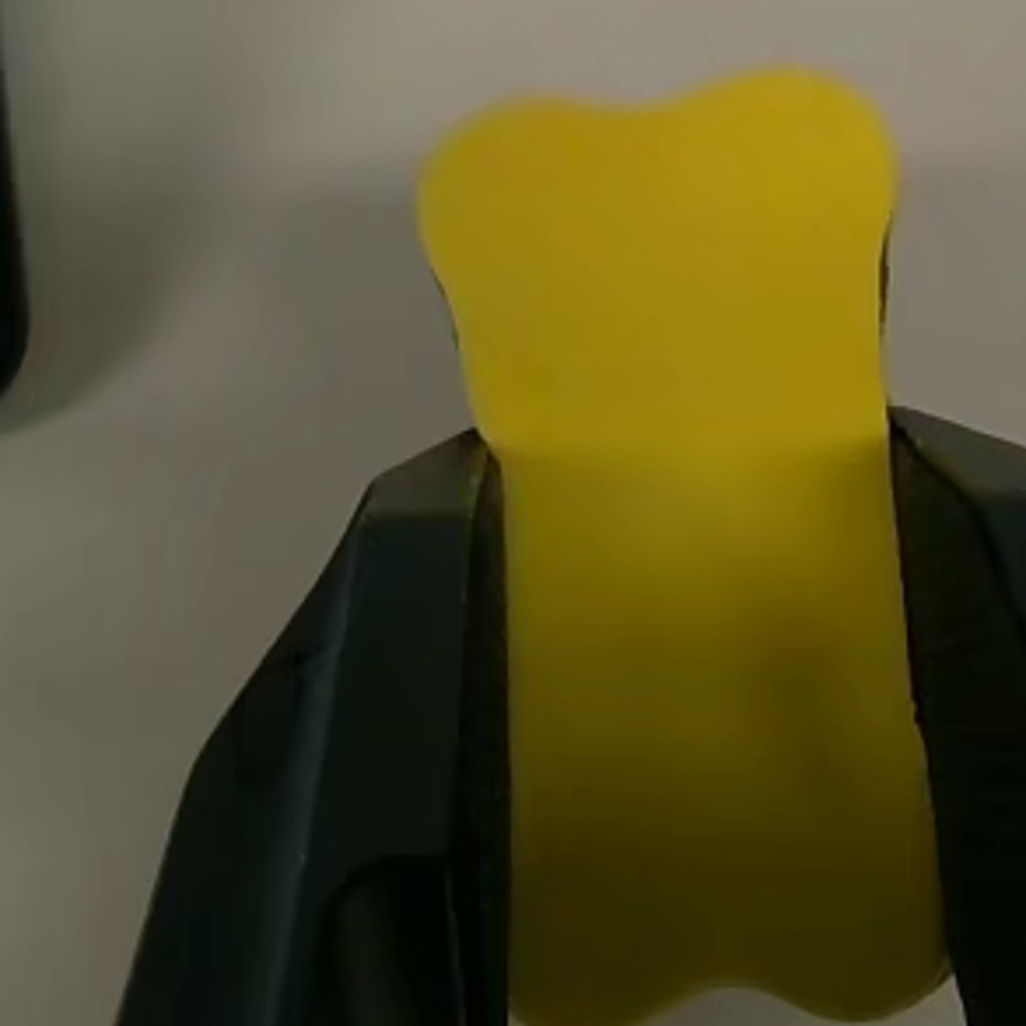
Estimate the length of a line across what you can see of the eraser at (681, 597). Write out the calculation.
True span: about 5.8 cm
Edges: (651, 104), (706, 988)
Span in the image = sqrt((706 - 651)^2 + (988 - 104)^2) = 886 px
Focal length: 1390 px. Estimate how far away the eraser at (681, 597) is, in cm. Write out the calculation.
Distance from the camera = focal length * true span / span in the image = 1390 * 5.8 / 886 = 9.1 cm
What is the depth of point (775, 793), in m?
0.086
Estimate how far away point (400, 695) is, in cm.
6.7
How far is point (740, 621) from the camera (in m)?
0.088
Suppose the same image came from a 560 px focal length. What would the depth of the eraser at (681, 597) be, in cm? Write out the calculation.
Distance from the camera = focal length * true span / span in the image = 560 * 5.8 / 886 = 3.7 cm
